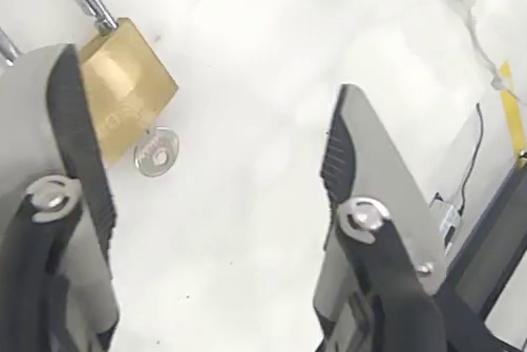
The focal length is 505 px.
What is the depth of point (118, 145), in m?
0.17
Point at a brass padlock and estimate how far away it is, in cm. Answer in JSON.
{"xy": [127, 86], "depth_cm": 16.8}
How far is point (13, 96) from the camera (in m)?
0.11
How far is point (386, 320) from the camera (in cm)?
7.5
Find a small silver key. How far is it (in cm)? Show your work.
Position in the image: (153, 156)
Endpoints: (140, 173), (174, 132)
Apparent size = sqrt((174 - 140)**2 + (173 - 132)**2) = 53 px
Actual size ~ 2.0 cm
Depth = focal length * actual size / apparent size = 505 * 2.0 / 53 = 19.1 cm
